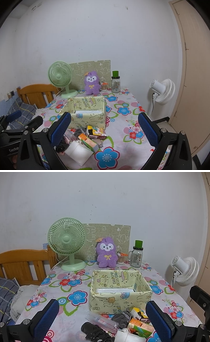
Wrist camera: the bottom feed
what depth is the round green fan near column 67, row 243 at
52.0 centimeters.

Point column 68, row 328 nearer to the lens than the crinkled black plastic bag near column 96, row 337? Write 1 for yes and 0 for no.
0

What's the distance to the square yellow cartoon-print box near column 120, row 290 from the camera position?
42.9 centimeters.

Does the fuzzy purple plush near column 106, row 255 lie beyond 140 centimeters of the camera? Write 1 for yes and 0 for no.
0

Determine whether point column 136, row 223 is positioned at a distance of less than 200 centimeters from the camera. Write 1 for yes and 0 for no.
1

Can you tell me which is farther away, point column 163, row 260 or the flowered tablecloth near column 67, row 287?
Point column 163, row 260.

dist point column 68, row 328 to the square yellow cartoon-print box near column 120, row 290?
26.9 centimeters.

